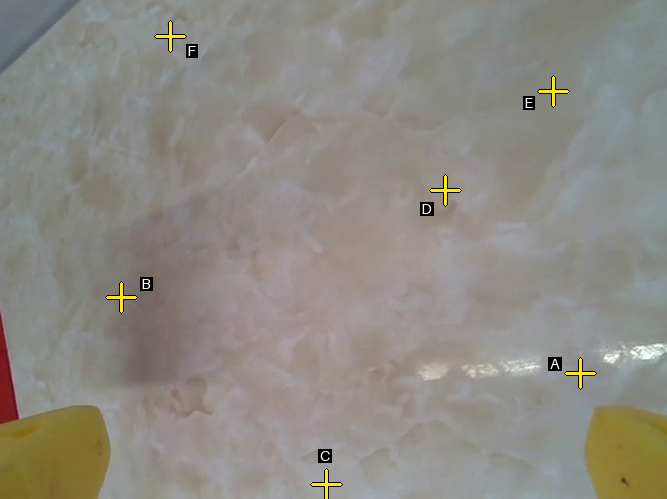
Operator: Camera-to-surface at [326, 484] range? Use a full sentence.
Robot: The surface at [326, 484] lies at roughly 261 mm from the camera.
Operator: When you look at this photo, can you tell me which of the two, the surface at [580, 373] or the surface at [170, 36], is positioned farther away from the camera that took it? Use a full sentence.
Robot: Of the surface at [580, 373] and the surface at [170, 36], the more remote from the camera is the surface at [170, 36].
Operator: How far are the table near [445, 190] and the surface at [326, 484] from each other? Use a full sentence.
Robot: The segment joining the table near [445, 190] and the surface at [326, 484] has a length of 167 mm.
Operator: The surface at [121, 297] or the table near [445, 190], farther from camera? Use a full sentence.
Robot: For the surface at [121, 297] versus the table near [445, 190], the deeper object is the surface at [121, 297].
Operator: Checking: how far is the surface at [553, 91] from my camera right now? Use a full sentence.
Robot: From where the picture was taken, the surface at [553, 91] is about 221 mm away.
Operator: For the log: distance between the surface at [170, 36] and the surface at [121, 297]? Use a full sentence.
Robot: The distance from the surface at [170, 36] to the surface at [121, 297] is 215 mm.
